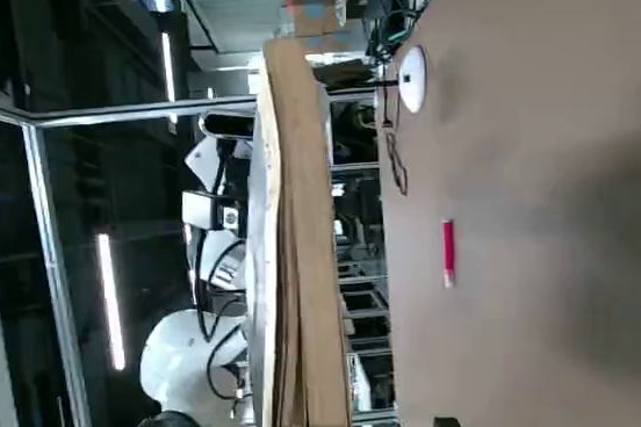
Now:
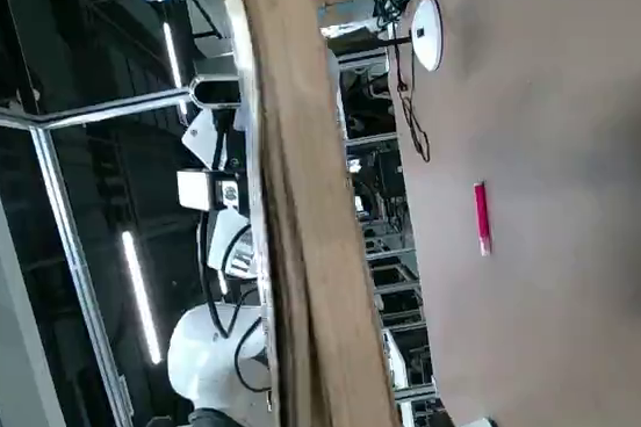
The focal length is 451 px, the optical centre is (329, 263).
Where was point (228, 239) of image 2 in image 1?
[217, 253]
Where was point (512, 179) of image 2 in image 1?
[476, 220]
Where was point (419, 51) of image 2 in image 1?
[405, 94]
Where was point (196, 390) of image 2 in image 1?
[166, 392]
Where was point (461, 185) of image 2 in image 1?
[432, 220]
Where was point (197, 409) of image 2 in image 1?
[165, 411]
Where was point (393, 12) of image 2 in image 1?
[384, 54]
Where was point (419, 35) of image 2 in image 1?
[406, 80]
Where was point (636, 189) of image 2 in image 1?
[572, 240]
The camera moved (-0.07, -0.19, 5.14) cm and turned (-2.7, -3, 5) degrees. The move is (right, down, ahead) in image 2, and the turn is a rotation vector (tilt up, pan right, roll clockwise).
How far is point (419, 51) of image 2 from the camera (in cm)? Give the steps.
Same point in image 1: (405, 94)
Lens distortion: small
Corrected for the turn = (405, 94) rotated by (2.7, 3, -5) degrees = (415, 60)
Shift in y = 60 - 51 = 9 px, too small to triangulate
Depth ≈ 96.2 cm
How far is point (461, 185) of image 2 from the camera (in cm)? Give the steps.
Same point in image 1: (432, 220)
Lens distortion: small
Corrected for the turn = (432, 220) rotated by (2.7, 3, -5) degrees = (453, 188)
Shift in x = 453 - 461 = -8 px, too small to triangulate
Depth ≈ 91.6 cm
